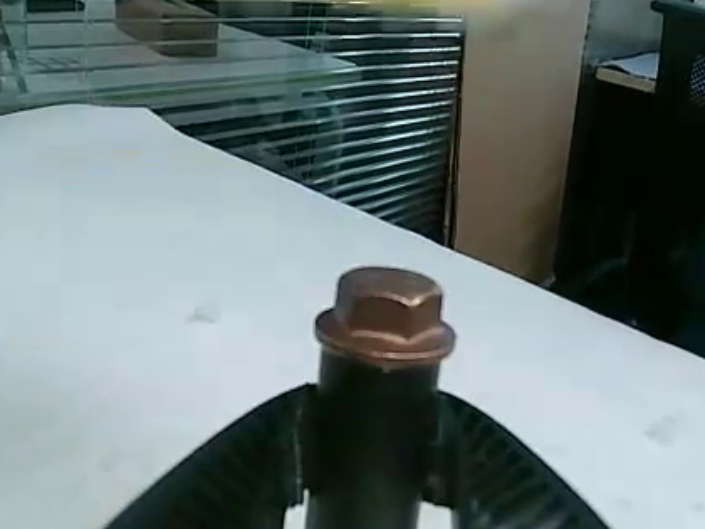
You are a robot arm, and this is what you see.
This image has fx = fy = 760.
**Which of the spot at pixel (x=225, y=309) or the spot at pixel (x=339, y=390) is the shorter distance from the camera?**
It looks like the spot at pixel (x=339, y=390) is nearer.

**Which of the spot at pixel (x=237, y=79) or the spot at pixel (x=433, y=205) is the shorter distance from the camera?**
It looks like the spot at pixel (x=237, y=79) is nearer.

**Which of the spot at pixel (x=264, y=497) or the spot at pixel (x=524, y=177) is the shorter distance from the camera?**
It looks like the spot at pixel (x=264, y=497) is nearer.

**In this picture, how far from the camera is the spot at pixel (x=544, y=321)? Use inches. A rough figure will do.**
I'd say 17 inches.

